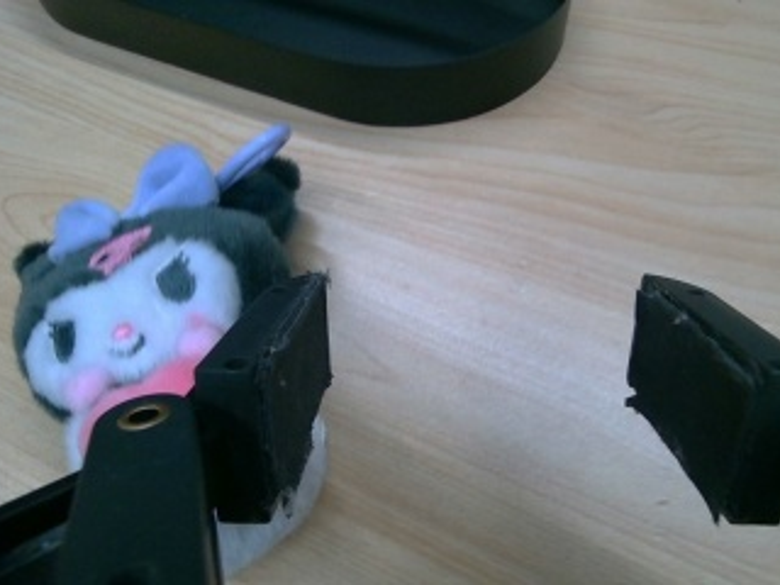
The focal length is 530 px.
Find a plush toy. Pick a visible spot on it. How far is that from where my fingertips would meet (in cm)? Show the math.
Where the fingertips would meet: pixel (479, 323), depth ≈ 11.2 cm
Plush toy: pixel (147, 274), depth ≈ 13.1 cm
Forward = object depth − fingertip depth = 13.1 − 11.2 = 1.9 cm
Right of the fingertips ≈ -8.1 cm
Down from the fingertips ≈ -1.1 cm
Straight-line distance = √(forward² + right² + down²) = √(1.9² + (-8.1)² + (-1.1)²) = 8.4 cm
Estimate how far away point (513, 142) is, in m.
0.217
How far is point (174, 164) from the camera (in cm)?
15.5
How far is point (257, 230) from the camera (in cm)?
14.8
